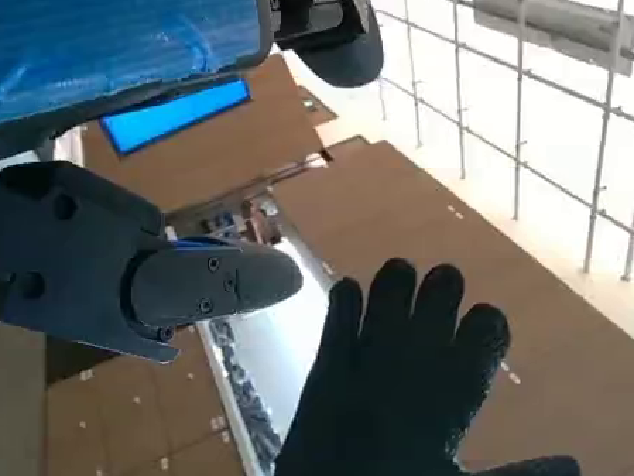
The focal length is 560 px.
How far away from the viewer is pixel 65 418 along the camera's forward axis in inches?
92.77

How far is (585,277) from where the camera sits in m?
3.006

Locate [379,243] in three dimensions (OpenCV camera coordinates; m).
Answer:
(0.327, 0.027, 2.999)

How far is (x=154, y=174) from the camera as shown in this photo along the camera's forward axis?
294.1 cm

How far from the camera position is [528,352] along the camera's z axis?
2.327 meters

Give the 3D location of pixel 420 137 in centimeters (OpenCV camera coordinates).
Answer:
(81.5, -80.3, 446.1)

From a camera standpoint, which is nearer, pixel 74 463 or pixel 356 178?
pixel 74 463

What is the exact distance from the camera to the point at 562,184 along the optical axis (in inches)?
133.62

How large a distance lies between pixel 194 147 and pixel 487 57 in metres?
1.993

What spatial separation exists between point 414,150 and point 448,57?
719 millimetres

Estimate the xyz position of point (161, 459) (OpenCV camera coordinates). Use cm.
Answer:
(-61.1, 87.1, 216.0)

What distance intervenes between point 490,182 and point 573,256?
904 millimetres

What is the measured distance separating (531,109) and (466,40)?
692 mm

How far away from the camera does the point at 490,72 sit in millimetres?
3652

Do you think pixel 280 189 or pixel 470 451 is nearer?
pixel 470 451

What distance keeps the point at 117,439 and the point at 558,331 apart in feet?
6.158

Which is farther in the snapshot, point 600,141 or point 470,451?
point 600,141

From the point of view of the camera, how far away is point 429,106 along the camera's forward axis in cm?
428.1

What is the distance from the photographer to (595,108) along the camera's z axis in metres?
3.020

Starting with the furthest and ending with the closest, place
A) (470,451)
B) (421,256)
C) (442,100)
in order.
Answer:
(442,100)
(421,256)
(470,451)

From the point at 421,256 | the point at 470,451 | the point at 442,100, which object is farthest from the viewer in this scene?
the point at 442,100

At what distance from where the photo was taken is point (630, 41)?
270.2 cm

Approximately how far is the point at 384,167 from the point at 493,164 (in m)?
0.855
